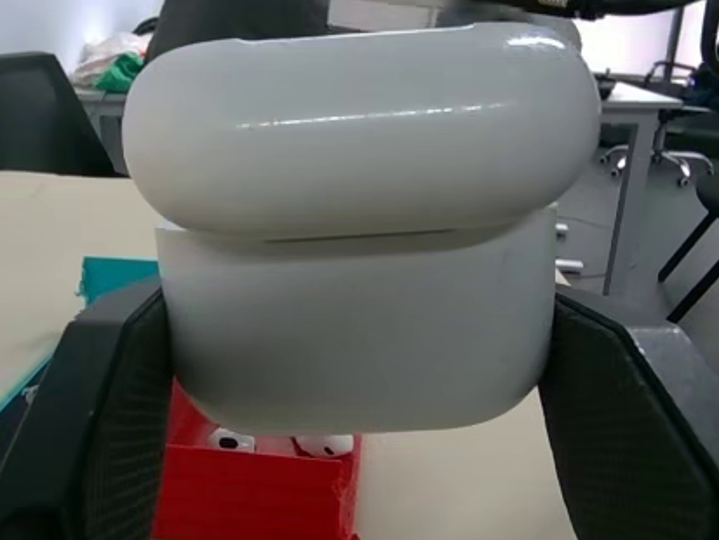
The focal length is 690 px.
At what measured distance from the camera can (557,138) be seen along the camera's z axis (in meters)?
0.077

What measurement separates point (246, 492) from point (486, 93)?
162 mm

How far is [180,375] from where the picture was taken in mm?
91

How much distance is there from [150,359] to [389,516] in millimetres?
177

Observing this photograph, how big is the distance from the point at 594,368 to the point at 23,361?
0.308m

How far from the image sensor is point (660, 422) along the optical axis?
0.219 feet

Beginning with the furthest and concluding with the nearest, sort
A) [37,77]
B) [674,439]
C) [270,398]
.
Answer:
[37,77]
[270,398]
[674,439]

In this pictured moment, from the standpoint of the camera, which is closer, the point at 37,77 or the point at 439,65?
the point at 439,65

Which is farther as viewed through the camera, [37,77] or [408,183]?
[37,77]

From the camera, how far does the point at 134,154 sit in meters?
0.077

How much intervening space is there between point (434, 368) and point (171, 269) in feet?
0.116

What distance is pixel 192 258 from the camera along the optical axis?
83 mm

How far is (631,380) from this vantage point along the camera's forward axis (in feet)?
0.238

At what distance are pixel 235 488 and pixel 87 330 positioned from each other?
0.462 feet

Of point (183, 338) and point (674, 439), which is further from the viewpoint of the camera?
point (183, 338)

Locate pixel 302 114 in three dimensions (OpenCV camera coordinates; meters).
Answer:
(-0.006, -0.017, 0.074)

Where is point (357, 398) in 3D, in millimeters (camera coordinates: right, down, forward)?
(0, 16, 87)

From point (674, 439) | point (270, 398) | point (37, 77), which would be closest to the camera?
point (674, 439)

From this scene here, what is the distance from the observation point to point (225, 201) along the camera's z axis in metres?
0.075

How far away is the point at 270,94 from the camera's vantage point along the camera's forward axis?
0.075 meters

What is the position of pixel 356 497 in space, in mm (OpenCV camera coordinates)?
(-2, 81, 245)

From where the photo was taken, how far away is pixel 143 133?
7.6 centimetres

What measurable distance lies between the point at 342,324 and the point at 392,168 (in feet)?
0.068
